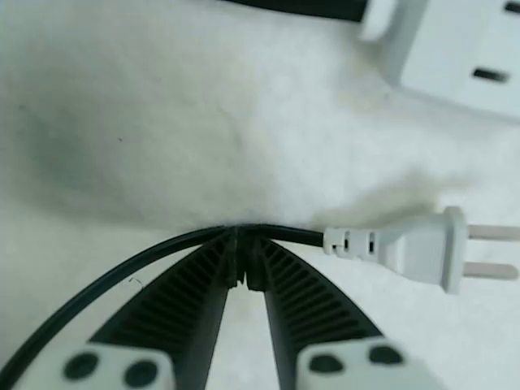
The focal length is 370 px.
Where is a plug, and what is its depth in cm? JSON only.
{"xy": [423, 248], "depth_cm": 12.6}
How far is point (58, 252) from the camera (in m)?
0.152
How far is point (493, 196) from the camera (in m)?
0.139
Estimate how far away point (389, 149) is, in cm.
13.0
